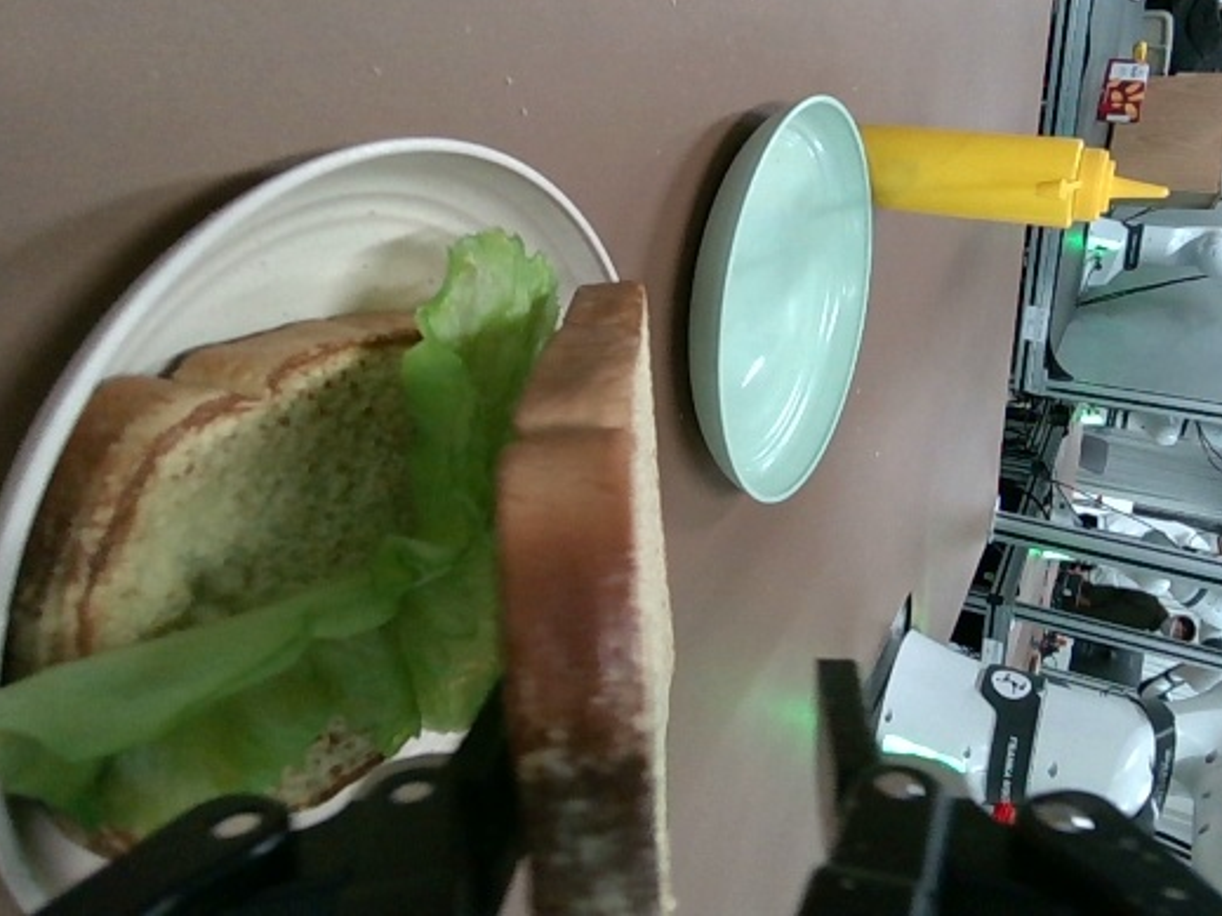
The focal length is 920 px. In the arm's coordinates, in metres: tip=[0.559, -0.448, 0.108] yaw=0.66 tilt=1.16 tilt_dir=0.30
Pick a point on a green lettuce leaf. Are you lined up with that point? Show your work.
Green lettuce leaf: pixel (439, 495)
Going straight down, the gripper lands at: (338, 589)
Error right in the picture ≈ 0.027 m
Error up in the picture ≈ 0.011 m
Picture right, in the arm's axes = (cos(yaw), sin(yaw)) = (cos(0.66), sin(0.66)) = (0.790, 0.613)
Picture up, in the arm's axes = (-sin(yaw), cos(yaw)) = (-0.613, 0.790)
Move = error right · picture right + error up · picture up = 0.027 · (0.790, 0.613) + 0.011 · (-0.613, 0.790) = (0.015, 0.025) m
New position = tip + move = (0.559, -0.448) + (0.015, 0.025) = (0.574, -0.423) m
Length of the move = √(0.015² + 0.025²) = 0.029 m
Lined up (within 0.02 m)? 0.029 ≥ 0.02, so no
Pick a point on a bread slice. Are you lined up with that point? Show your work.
Bread slice: pixel (224, 469)
Going straight down, the gripper lands at: (338, 589)
Error right in the picture ≈ -0.011 m
Error up in the picture ≈ 0.034 m
Picture right, in the arm's axes = (cos(yaw), sin(yaw)) = (cos(0.66), sin(0.66)) = (0.790, 0.613)
Picture up, in the arm's axes = (-sin(yaw), cos(yaw)) = (-0.613, 0.790)
Move = error right · picture right + error up · picture up = -0.011 · (0.790, 0.613) + 0.034 · (-0.613, 0.790) = (-0.030, 0.020) m
New position = tip + move = (0.559, -0.448) + (-0.030, 0.020) = (0.529, -0.428) m
Length of the move = √((-0.030)² + 0.020²) = 0.036 m
Lined up (within 0.02 m)? 0.036 ≥ 0.02, so no
